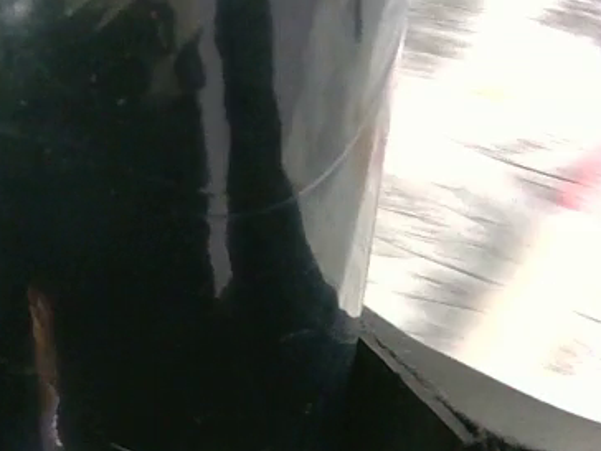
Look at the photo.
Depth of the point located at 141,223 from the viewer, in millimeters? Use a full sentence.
The point located at 141,223 is at a depth of 64 mm.
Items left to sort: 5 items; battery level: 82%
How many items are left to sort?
There are 5 items left to sort.
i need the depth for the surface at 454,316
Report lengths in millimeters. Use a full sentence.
The surface at 454,316 is at a depth of 283 mm.
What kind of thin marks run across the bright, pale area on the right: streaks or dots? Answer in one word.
Streaks
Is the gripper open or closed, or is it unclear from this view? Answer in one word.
Unclear
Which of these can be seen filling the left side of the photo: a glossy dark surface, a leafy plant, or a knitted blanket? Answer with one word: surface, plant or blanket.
Surface
